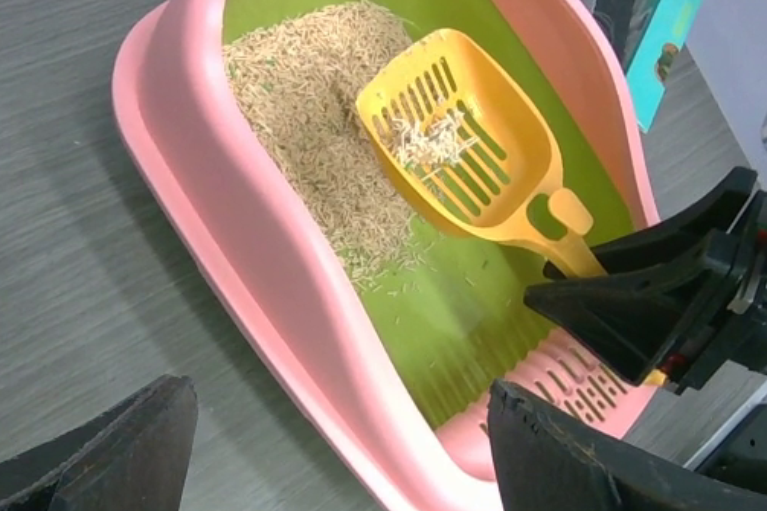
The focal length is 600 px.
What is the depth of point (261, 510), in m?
0.37
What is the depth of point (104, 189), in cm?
36.7
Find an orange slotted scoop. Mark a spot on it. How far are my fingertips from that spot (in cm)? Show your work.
Where the fingertips would meet: pixel (340, 390), depth ≈ 14.9 cm
Orange slotted scoop: pixel (446, 81), depth ≈ 33.4 cm
Ahead = object depth − fingertip depth = 33.4 − 14.9 = 18.5 cm
Right of the fingertips ≈ 5.5 cm
Down from the fingertips ≈ -15.0 cm
Distance = √(ahead² + right² + down²) = √(18.5² + 5.5² + (-15.0)²) = 24.4 cm
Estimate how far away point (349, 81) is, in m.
0.43
